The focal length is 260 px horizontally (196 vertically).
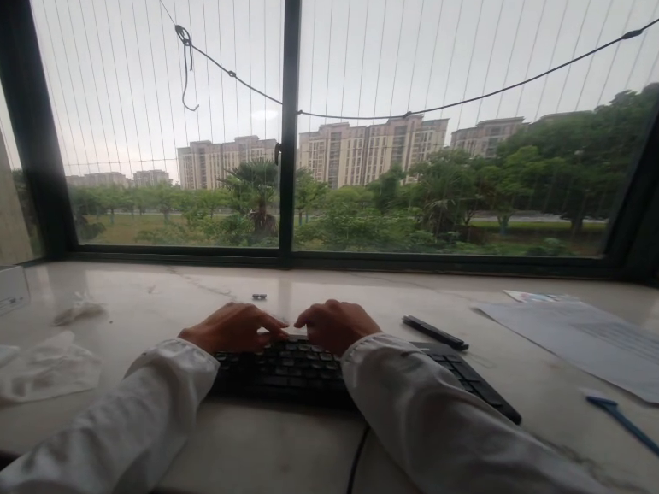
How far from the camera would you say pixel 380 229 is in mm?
5718

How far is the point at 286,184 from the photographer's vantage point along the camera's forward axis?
0.827 metres

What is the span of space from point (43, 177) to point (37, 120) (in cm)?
26.2

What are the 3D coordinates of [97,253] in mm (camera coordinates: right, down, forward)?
(-1020, 39, 943)

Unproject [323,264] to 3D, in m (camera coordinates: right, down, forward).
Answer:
(-0.023, 0.080, 0.937)

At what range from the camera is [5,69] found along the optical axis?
1.839 feet

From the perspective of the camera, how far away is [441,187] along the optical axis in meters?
8.383

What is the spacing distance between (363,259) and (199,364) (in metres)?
0.738

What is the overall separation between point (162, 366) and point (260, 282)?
49.1 cm

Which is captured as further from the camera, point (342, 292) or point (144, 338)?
point (342, 292)

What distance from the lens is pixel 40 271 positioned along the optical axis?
33.04 inches

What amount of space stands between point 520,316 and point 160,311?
2.449 ft

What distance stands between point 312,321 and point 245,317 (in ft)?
0.304

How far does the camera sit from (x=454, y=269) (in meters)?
1.023

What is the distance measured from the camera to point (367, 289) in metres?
0.738

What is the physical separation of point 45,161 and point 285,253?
1.031 m

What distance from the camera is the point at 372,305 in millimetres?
641

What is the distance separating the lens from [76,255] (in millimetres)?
905

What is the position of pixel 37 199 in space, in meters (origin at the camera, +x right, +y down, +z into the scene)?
(-1.144, -0.257, 0.759)
